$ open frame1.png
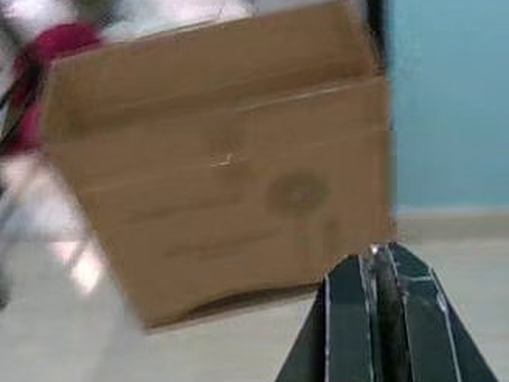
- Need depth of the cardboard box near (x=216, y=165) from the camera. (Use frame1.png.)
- 81.3 centimetres
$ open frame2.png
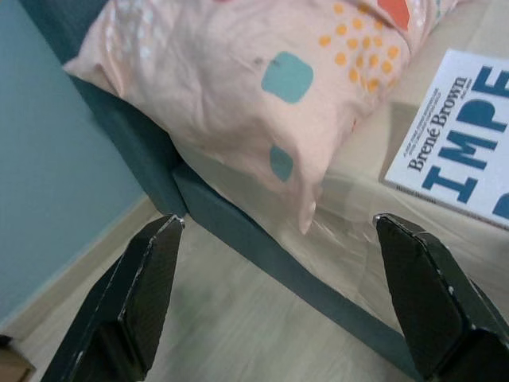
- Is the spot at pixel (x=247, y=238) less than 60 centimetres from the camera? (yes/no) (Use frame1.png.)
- no
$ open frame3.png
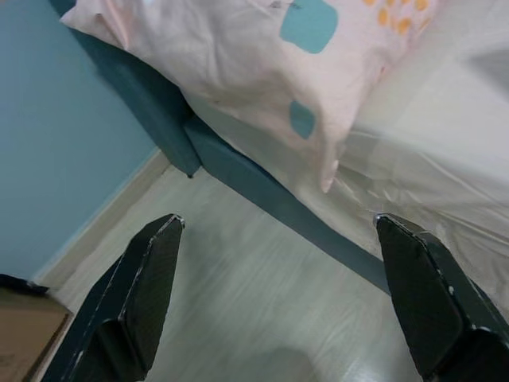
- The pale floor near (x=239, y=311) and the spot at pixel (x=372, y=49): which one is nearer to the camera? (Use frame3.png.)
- the spot at pixel (x=372, y=49)
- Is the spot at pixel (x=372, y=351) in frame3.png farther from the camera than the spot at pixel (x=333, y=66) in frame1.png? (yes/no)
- no
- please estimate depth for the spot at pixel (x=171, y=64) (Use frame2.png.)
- 38.5 centimetres
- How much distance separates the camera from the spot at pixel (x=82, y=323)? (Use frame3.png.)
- 6.5 centimetres
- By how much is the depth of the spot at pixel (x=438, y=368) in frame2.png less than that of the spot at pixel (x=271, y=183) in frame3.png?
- 50.6 centimetres
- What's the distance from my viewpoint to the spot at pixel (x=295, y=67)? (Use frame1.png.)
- 91.6 centimetres
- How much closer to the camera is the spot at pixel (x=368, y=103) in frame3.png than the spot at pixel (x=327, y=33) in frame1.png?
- 54.7 centimetres
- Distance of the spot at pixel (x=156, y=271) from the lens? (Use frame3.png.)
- 8.4 centimetres
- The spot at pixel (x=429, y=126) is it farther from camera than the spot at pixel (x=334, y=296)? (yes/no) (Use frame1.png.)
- yes
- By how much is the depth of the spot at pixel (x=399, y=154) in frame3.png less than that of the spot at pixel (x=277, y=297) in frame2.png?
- 37.2 centimetres
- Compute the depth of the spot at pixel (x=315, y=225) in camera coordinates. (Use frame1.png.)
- 90.5 centimetres
